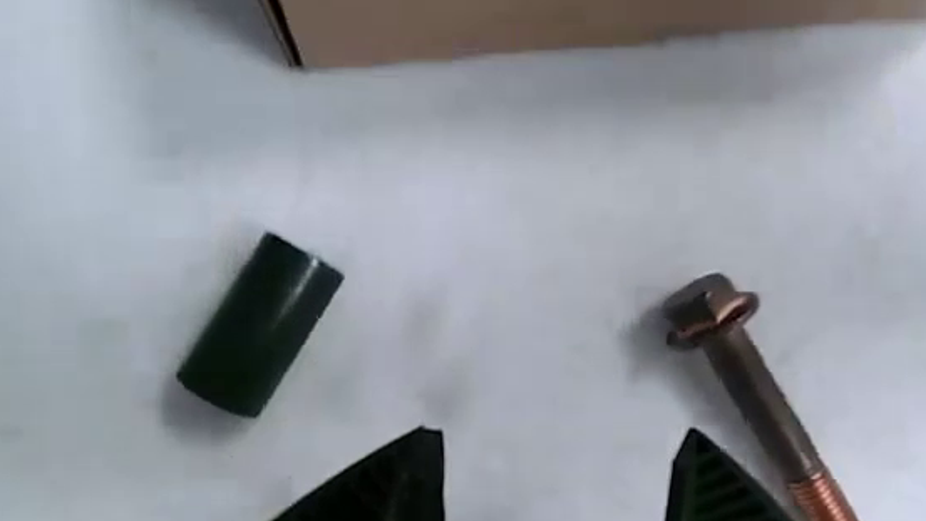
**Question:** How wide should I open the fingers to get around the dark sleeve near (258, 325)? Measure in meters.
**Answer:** 0.019 m

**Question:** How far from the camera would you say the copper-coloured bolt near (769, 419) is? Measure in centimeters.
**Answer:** 16.5 cm

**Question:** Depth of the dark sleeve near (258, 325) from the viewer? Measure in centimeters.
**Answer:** 14.8 cm

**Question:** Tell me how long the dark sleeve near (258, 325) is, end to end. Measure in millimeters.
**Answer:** 35 mm

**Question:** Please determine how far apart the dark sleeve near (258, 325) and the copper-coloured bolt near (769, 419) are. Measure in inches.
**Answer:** 4.3 in

